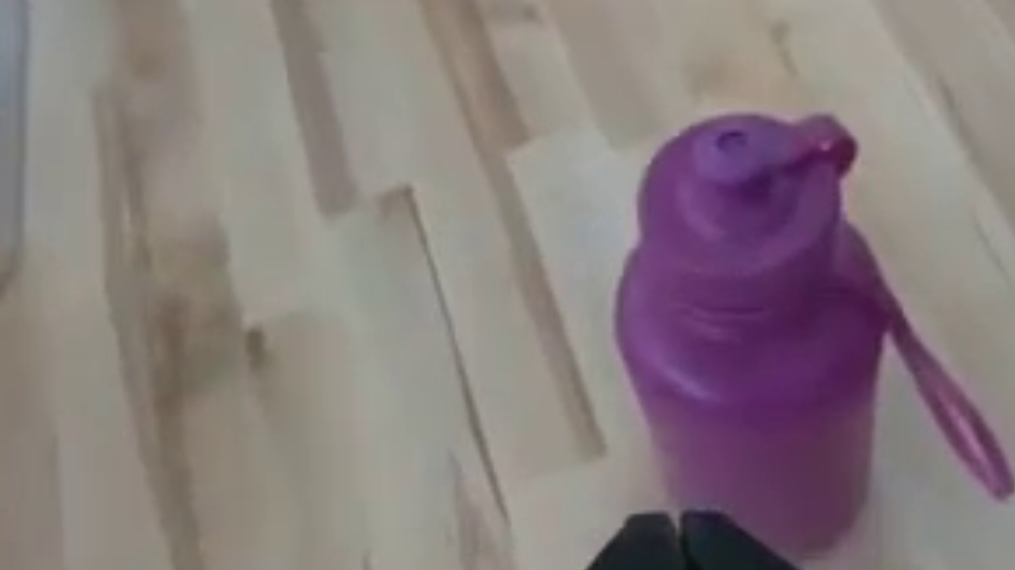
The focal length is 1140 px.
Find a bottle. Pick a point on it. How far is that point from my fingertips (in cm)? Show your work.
Where the fingertips would meet: at (681, 555), depth ~ 11.0 cm
Bottle: at (761, 375), depth ~ 27.1 cm
Forward = object depth - fingertip depth = 27.1 - 11.0 = 16.1 cm
Right of the fingertips ~ 3.4 cm
Down from the fingertips ~ -1.5 cm
Total distance = sqrt(forward**2 + right**2 + down**2) = sqrt(16.1**2 + 3.4**2 + (-1.5)**2) = 16.5 cm
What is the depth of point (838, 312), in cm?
26.9
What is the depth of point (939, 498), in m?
0.40
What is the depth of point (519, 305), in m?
0.47
